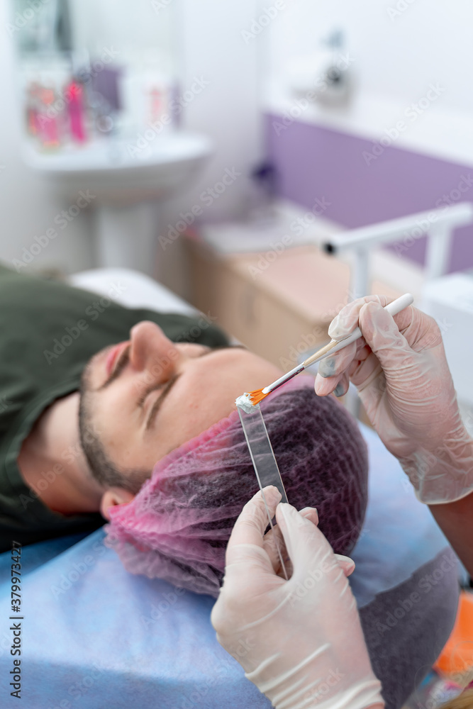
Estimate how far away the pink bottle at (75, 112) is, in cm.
245.5
